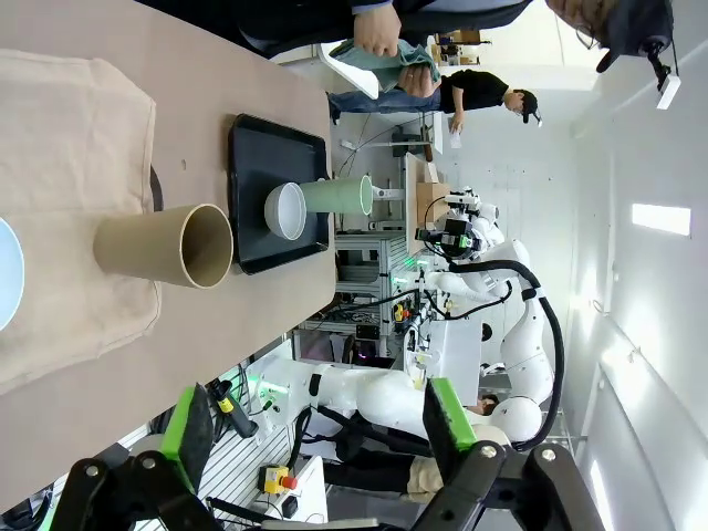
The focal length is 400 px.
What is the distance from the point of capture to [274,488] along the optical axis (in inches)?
40.05

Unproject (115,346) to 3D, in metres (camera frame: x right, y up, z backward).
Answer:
(-0.294, -0.093, -0.452)

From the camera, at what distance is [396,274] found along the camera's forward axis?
8.496ft

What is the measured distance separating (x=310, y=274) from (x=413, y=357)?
1.78m

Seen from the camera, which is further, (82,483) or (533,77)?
(533,77)

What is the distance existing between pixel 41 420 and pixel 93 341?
0.12 metres

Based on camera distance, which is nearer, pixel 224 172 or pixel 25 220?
pixel 25 220

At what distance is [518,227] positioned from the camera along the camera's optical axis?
5.52 m

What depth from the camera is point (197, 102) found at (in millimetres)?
577

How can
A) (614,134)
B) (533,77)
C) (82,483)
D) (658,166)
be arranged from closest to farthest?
(82,483)
(658,166)
(614,134)
(533,77)

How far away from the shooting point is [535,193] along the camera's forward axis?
530.2 cm

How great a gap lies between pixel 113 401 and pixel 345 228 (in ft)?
11.65

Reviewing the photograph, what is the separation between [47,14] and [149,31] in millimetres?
180

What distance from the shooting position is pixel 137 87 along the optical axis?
0.44 metres

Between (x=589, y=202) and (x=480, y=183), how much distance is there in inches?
63.56

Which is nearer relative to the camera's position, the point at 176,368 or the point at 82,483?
the point at 82,483

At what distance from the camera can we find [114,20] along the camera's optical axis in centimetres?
39.2

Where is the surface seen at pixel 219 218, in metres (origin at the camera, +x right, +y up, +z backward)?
(-0.136, 0.060, -0.417)

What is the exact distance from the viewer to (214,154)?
62.8 cm

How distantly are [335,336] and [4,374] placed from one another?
3135 millimetres

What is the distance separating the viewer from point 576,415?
14.611 feet

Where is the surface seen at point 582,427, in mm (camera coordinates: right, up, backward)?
(2934, -1903, -4127)

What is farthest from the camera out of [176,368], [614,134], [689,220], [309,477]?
[614,134]
